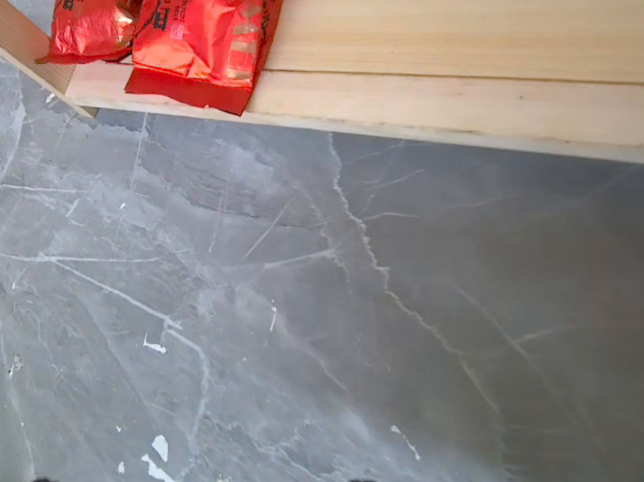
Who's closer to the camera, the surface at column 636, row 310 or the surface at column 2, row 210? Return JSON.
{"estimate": "surface at column 636, row 310"}
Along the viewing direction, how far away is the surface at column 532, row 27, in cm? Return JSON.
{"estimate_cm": 18.3}
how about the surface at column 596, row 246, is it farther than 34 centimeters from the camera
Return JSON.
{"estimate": false}
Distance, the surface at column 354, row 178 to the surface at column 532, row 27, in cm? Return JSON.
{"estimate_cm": 7.3}
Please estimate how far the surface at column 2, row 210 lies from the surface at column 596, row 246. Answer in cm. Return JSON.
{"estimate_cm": 28.0}
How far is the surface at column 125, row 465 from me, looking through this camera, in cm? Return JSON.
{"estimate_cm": 19.4}
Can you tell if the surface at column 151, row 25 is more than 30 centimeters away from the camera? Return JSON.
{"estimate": false}
